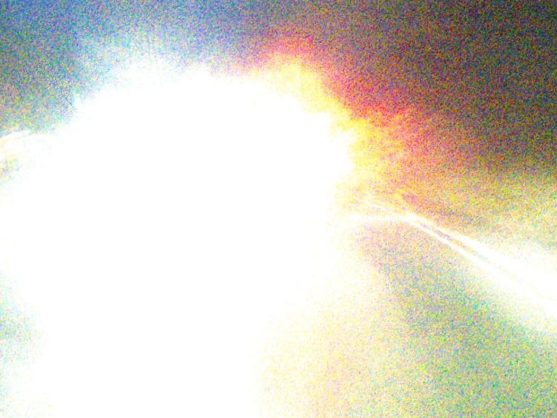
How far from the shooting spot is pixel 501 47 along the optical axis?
119ft

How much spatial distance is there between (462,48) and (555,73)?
1020cm

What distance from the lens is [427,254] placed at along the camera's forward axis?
1670cm

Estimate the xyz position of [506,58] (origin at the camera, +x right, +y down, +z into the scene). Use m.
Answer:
(7.96, -4.98, 39.09)

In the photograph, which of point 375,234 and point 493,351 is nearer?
point 493,351

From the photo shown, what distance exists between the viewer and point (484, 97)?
40481mm

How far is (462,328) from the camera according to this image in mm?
10102

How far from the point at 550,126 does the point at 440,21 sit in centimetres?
1494

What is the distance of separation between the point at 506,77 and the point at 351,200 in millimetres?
6763

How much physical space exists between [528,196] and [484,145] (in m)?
12.0

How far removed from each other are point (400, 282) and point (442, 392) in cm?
579

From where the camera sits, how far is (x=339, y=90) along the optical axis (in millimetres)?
71484

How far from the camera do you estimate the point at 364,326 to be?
10.2m

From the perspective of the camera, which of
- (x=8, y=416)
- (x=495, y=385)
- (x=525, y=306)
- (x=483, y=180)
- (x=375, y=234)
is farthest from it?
(x=483, y=180)

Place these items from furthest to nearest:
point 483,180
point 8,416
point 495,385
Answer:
1. point 483,180
2. point 495,385
3. point 8,416

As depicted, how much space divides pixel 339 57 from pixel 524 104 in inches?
1466

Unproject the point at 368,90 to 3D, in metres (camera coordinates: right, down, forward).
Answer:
(5.14, -6.40, 64.60)

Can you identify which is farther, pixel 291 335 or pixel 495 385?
pixel 291 335

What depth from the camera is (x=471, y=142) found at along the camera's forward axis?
38.0 meters

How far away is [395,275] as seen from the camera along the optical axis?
1422 centimetres

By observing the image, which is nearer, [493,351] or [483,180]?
[493,351]

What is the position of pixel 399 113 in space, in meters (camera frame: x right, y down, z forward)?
(6.14, -4.64, 57.58)

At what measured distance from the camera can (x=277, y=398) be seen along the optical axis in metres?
7.54
